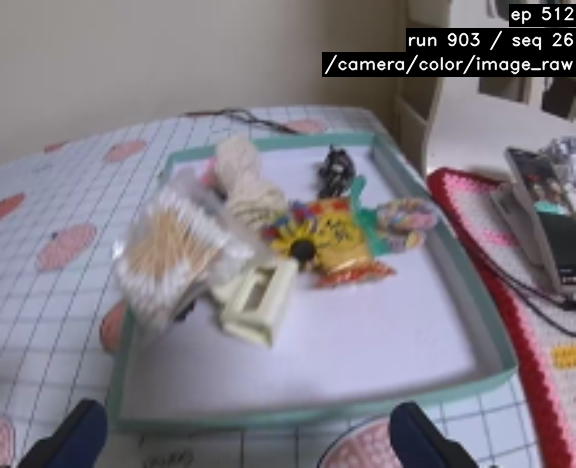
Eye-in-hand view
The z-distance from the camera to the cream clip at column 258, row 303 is 194 millimetres.
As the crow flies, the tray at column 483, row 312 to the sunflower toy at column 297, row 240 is 134 millimetres.
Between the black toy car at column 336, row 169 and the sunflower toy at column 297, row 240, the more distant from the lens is the black toy car.
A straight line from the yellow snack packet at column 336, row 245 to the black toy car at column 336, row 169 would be 90 millimetres long.
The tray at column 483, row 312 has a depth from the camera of 197 millimetres.
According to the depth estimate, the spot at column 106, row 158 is 449 millimetres from the camera.
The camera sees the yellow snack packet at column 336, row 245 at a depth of 234 millimetres.
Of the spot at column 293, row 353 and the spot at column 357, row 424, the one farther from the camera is the spot at column 293, row 353.
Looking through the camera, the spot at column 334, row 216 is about 257 millimetres away.
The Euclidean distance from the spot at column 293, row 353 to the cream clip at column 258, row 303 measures 38 millimetres.
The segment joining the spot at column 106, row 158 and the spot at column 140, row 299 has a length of 367 millimetres.
